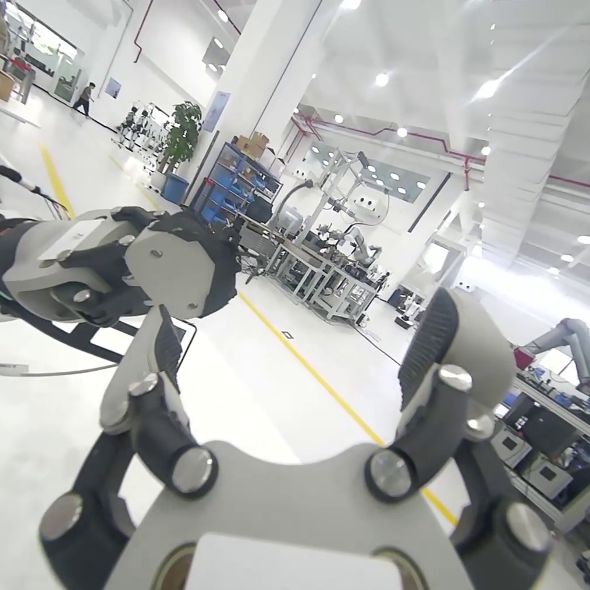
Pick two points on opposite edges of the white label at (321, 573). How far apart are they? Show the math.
Real span ≈ 3.3 cm
Endpoints: (189, 573), (399, 573)
Apparent span = 399 − 189 = 210 px
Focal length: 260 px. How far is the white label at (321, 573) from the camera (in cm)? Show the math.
Distance from the camera = focal length × real span ÷ apparent span = 260 × 3.3 ÷ 210 = 4.1 cm
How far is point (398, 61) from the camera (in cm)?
459.3
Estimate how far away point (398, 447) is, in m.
0.059
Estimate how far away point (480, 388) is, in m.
0.072
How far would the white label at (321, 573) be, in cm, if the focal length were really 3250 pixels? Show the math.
Distance from the camera = focal length × real span ÷ apparent span = 3250 × 3.3 ÷ 210 = 51.1 cm
